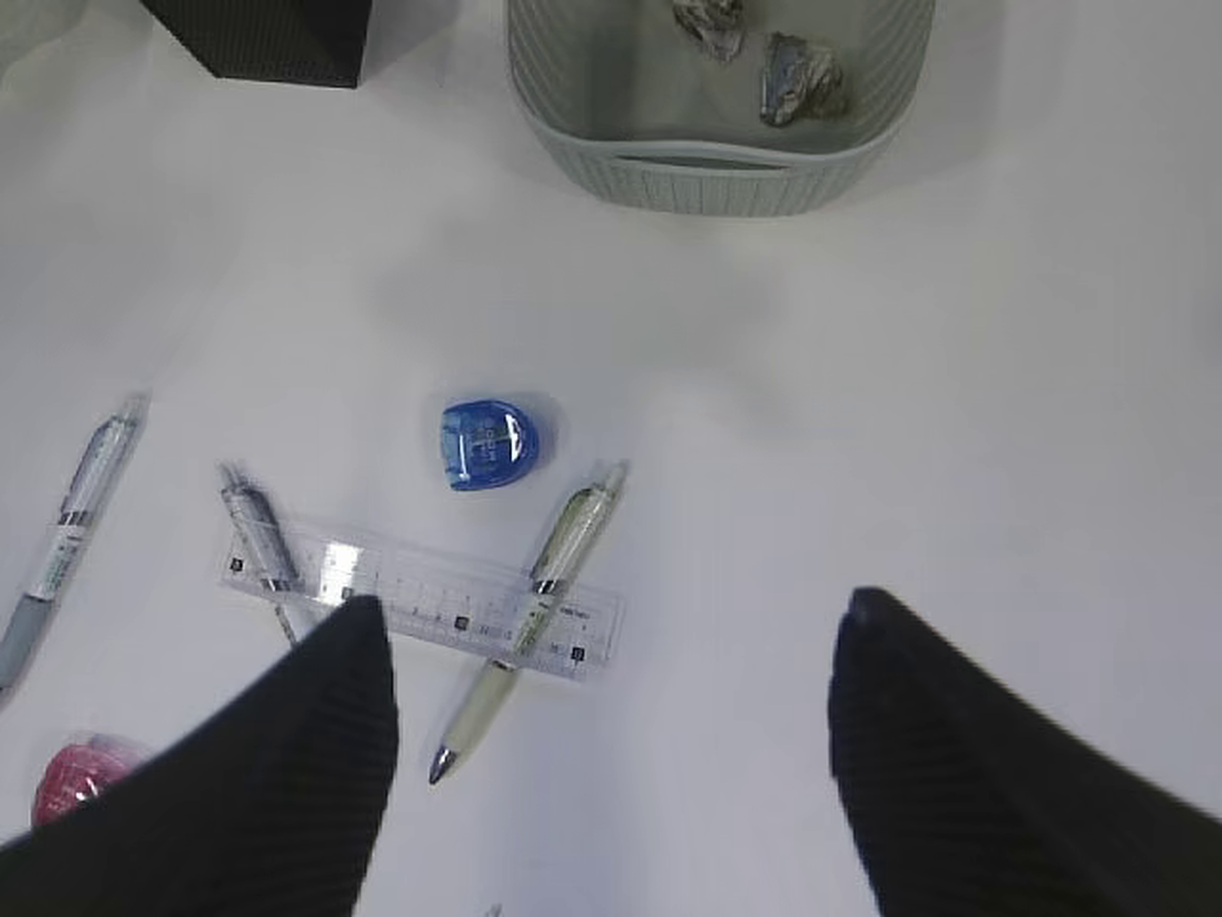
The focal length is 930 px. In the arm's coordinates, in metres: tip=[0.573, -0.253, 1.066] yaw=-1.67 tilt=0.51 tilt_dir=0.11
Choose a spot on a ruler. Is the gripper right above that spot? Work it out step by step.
Ruler: pixel (422, 598)
Where the gripper would land: (668, 525)
Error right in the image ≈ -0.105 m
Error up in the image ≈ -0.030 m
Image right, in the arm's axes = (cos(yaw), sin(yaw)) = (cos(-1.67), sin(-1.67)) = (-0.099, -0.995)
Image up, in the arm's axes = (-sin(yaw), cos(yaw)) = (0.995, -0.099)
Move = error right * image right + error up * image up = -0.105 * (-0.099, -0.995) + (-0.030) * (0.995, -0.099) = (-0.019, 0.107) m
Goal = tip + move = (0.573, -0.253) + (-0.019, 0.107) = (0.554, -0.146) m
Distance to move = sqrt((-0.019)^2 + 0.107^2) = 0.109 m
Lined up (within 0.02 m)? 0.109 >= 0.02, so no
